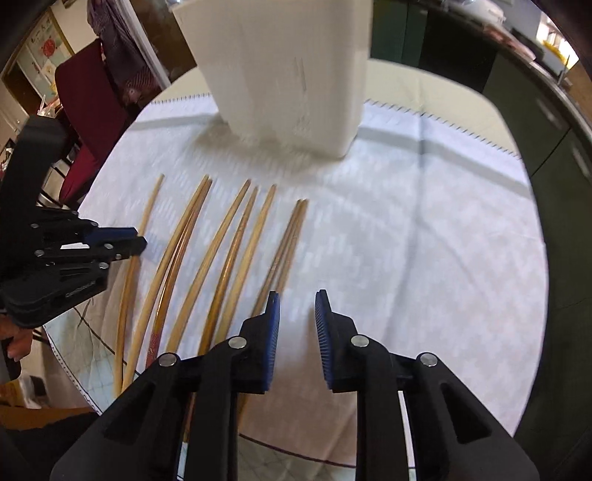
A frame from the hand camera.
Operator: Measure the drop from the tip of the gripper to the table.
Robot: 2.2 centimetres
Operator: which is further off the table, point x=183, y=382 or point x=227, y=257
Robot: Point x=183, y=382
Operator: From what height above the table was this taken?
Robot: 15.4 centimetres
